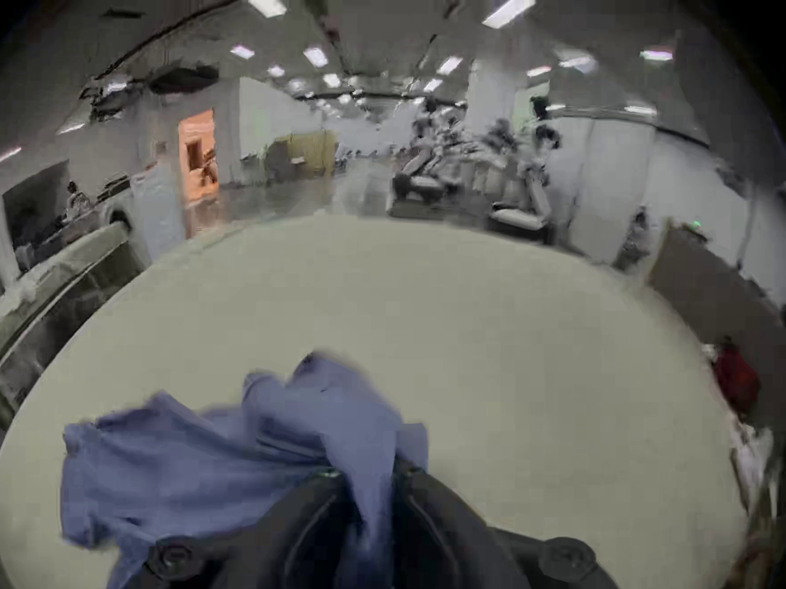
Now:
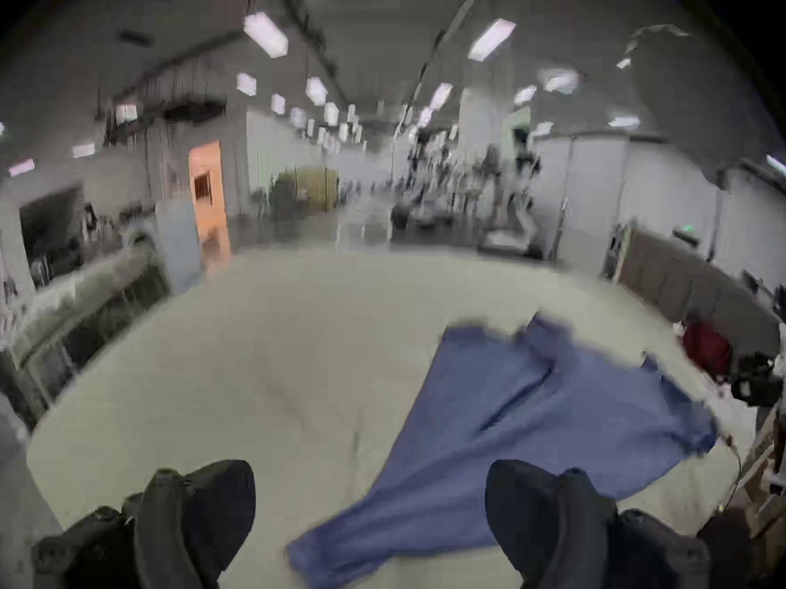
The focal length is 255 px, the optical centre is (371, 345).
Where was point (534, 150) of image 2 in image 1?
[555, 125]
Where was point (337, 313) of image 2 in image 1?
[316, 319]
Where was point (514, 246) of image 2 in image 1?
[527, 222]
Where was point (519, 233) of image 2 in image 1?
[532, 211]
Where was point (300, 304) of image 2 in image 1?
[263, 300]
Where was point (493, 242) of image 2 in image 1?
[504, 217]
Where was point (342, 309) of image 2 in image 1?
[325, 310]
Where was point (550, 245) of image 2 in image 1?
[562, 228]
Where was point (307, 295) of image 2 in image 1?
[276, 284]
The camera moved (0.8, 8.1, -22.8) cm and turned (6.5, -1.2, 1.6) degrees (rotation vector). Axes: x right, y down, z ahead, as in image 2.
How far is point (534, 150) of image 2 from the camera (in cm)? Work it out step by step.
In image 1: (555, 125)
Lens distortion: too large to triangulate
Depth by eye: about 266.6 cm
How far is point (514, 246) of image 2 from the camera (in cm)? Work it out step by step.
In image 1: (527, 222)
Lens distortion: too large to triangulate
Depth by eye: about 218.1 cm
